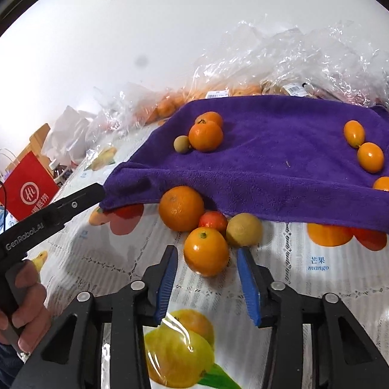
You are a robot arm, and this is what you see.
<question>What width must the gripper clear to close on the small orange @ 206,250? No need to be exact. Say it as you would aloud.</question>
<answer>three centimetres</answer>
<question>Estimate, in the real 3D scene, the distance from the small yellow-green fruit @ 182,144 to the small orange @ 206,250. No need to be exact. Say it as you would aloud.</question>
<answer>sixteen centimetres</answer>
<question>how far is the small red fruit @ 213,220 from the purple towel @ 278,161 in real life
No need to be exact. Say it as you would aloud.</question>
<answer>ten centimetres</answer>
